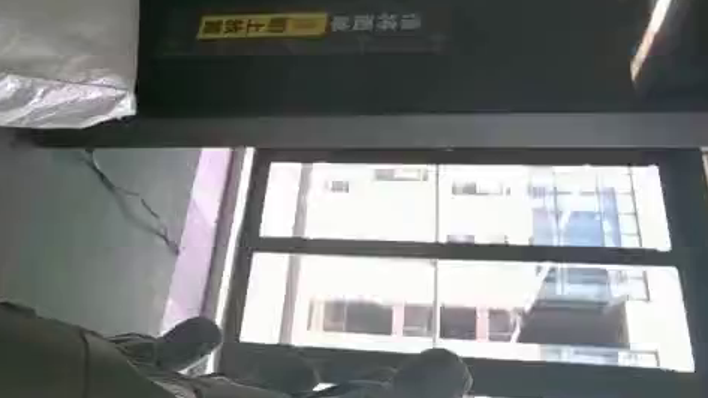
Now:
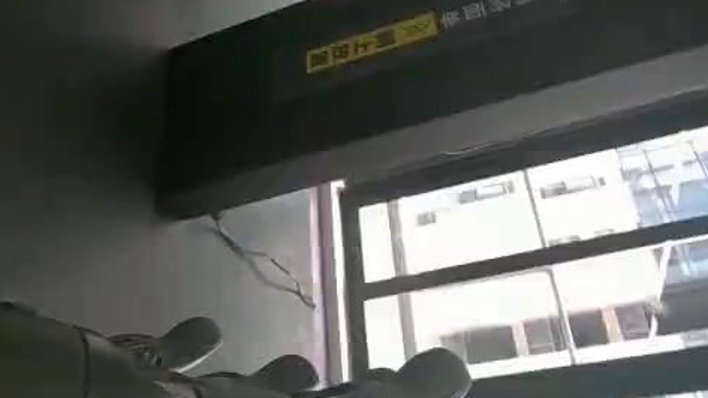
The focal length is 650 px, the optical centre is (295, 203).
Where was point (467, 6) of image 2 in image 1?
[359, 16]
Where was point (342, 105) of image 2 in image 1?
[219, 79]
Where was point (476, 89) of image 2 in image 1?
[341, 97]
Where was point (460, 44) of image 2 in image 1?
[338, 50]
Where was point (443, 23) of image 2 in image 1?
[333, 26]
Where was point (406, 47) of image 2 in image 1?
[292, 39]
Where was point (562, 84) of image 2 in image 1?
[414, 113]
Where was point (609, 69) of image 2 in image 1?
[458, 111]
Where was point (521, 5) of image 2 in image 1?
[404, 29]
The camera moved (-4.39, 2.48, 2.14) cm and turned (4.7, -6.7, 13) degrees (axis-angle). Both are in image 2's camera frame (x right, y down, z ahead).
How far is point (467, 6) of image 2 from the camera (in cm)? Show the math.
Match in image 1: (359, 16)
Lens distortion: small
With the camera's turn undone = (359, 16) rotated by (-4.7, 6.7, -13) degrees = (396, 52)
Disparity in x = 396 - 467 = -71 px
Pixels from centre = 396 - 295 = 101 px
Depth = (focal length × move right - pixels from centre × move ahead) / disparity = (650 × (-4.39) - 101 × 2.14) / (-71) = (-2853.5 - 216.14) / (-71) = -3069.64 / (-71) = 43.2 cm
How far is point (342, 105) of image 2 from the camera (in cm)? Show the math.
Match in image 1: (219, 79)
Lens distortion: small
With the camera's turn undone = (219, 79) rotated by (-4.7, 6.7, -13) degrees = (276, 145)
Disparity in x = 276 - 342 = -66 px
Pixels from centre = 276 - 295 = -19 px
Depth = (focal length × move right - pixels from centre × move ahead) / disparity = (650 × (-4.39) - (-19) × 2.14) / (-66) = (-2853.5 - (-40.66)) / (-66) = -2812.84 / (-66) = 42.6 cm
